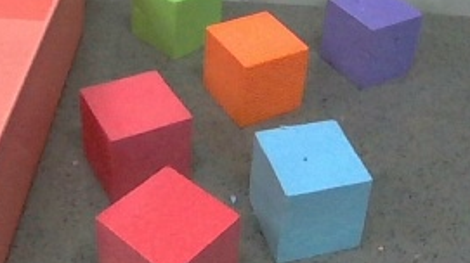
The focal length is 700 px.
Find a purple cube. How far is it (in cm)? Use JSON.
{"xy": [372, 28], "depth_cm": 57.4}
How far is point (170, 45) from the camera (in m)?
0.62
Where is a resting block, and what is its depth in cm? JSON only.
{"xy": [255, 59], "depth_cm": 52.6}
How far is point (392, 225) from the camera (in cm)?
47.3
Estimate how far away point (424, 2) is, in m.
0.72
